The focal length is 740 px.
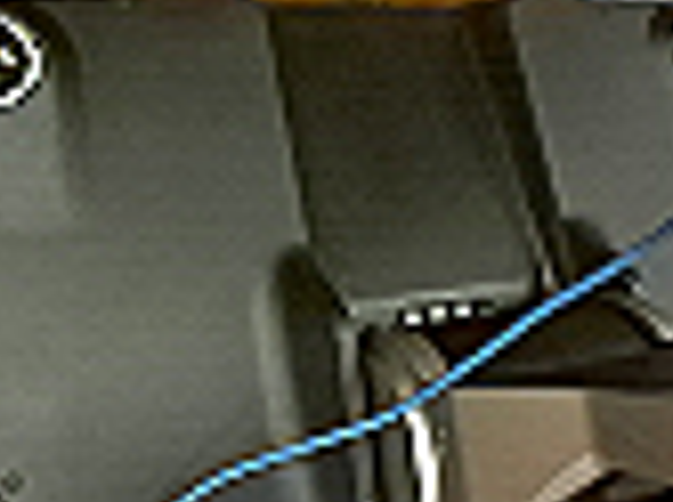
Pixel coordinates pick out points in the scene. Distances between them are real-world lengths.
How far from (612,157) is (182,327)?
34.6 centimetres

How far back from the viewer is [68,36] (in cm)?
42.5

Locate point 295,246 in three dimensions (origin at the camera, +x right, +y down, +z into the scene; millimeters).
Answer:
(-25, -3, 441)

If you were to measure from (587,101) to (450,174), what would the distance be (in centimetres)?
12.4

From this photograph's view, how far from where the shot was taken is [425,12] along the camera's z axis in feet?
1.882

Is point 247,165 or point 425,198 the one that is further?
point 425,198

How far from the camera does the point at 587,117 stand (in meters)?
0.555

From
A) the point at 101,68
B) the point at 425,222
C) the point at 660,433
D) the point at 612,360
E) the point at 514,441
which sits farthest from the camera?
the point at 425,222

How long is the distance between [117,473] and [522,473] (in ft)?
0.680

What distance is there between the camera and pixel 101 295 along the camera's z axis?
1.327 feet

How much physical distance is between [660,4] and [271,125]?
35.4cm

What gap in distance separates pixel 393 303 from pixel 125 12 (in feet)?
0.821

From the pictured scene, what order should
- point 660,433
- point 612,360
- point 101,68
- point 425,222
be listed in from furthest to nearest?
point 425,222, point 101,68, point 612,360, point 660,433

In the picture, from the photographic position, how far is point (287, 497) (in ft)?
1.310

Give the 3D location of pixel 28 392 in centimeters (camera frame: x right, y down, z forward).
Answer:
(-16.2, 7.5, 38.4)

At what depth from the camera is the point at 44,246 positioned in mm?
401

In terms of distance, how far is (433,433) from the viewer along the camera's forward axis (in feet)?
1.180

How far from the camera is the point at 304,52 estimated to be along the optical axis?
20.63 inches

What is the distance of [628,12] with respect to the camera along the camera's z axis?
58.7 centimetres

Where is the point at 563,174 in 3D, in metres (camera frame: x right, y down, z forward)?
(0.164, -0.056, 0.536)

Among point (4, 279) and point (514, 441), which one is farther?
point (4, 279)

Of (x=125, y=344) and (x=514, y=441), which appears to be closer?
(x=514, y=441)

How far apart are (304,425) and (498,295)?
0.189m
